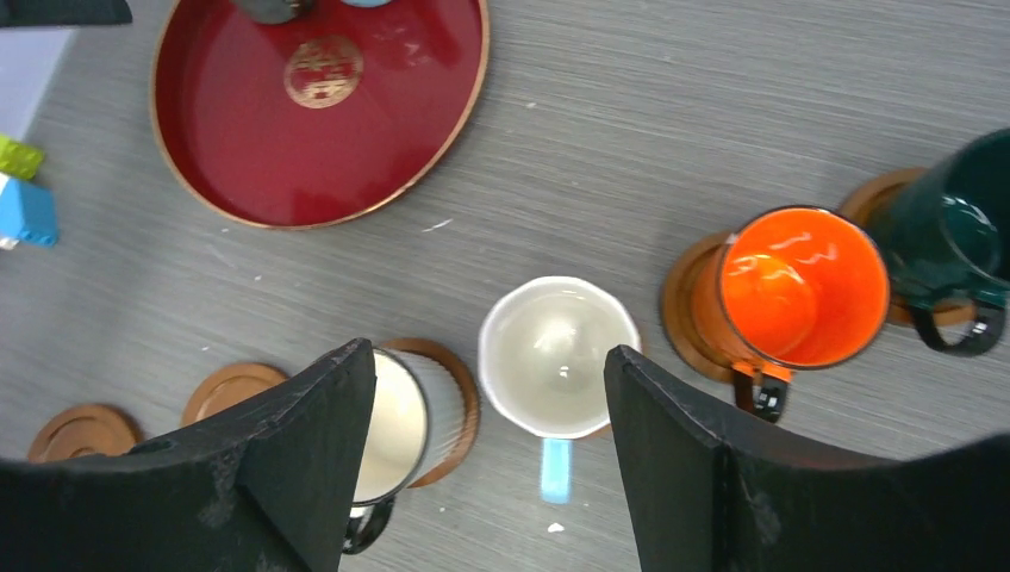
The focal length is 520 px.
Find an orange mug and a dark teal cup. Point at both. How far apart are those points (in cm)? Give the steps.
Orange mug: at (790, 297), depth ≈ 34.8 cm
Dark teal cup: at (937, 231), depth ≈ 27.0 cm
Difference in the image plane ≈ 5.0 cm
Depth difference = 34.8 - 27.0 = 7.8 cm
Distance = sqrt(difference in the image plane^2 + depth difference^2) = sqrt(5.0^2 + 7.8^2) = 9.3 cm
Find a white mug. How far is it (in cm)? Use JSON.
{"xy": [555, 324], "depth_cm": 27.7}
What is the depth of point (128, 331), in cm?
44.4
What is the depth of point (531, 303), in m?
0.273
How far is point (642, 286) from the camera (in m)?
0.379
